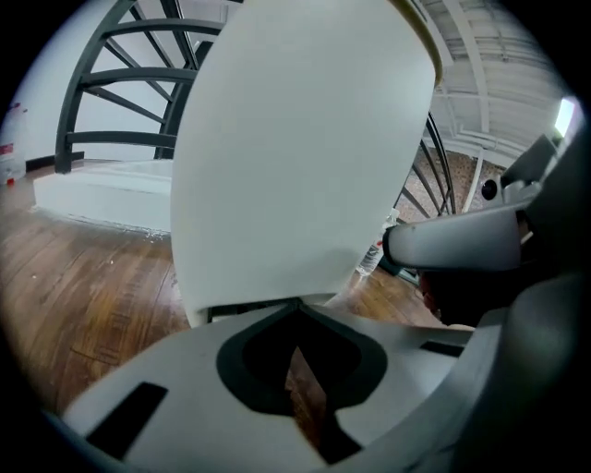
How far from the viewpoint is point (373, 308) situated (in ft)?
1.178

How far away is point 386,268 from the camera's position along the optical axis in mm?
599

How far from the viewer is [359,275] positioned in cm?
48.2
